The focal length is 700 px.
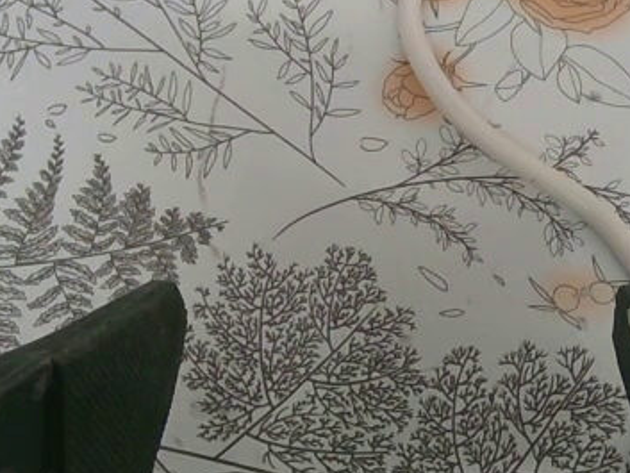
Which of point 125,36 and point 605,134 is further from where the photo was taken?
point 125,36

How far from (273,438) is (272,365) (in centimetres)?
1.7

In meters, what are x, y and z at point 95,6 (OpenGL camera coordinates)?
(-0.063, 0.066, -0.205)

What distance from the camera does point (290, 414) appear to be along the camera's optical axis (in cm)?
17.2

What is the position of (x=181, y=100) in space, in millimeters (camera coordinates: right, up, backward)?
(-36, 37, -195)

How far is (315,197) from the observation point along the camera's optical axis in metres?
0.18

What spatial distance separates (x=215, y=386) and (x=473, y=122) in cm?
9.4

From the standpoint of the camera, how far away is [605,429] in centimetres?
16.2

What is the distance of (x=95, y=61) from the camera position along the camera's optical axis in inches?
7.91

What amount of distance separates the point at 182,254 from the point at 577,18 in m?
0.12

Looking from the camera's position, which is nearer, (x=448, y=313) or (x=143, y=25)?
(x=448, y=313)

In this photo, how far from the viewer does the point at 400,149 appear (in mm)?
184

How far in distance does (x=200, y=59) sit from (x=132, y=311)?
9.2 centimetres

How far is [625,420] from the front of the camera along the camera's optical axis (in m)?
0.16

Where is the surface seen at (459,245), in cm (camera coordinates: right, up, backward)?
(3.7, -0.2, -17.6)

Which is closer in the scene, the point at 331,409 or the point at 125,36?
the point at 331,409

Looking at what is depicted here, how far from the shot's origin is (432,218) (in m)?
0.18

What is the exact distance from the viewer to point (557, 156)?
0.18 m

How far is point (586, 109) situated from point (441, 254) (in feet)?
0.18

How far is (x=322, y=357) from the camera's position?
0.572ft

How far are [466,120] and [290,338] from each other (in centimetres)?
7.2
